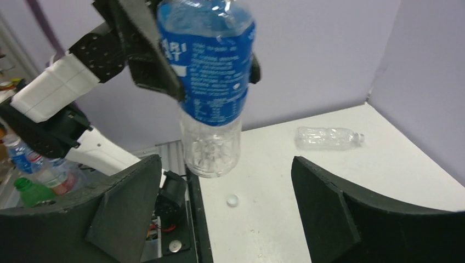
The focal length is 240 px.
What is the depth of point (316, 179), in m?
0.11
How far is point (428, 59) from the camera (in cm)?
66.1
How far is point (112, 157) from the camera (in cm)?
47.7
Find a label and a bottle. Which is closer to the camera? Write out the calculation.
Label: at (210, 60), depth ≈ 13.9 cm
Bottle: at (313, 138), depth ≈ 82.0 cm
Depths: 13.9 < 82.0
Closer: label
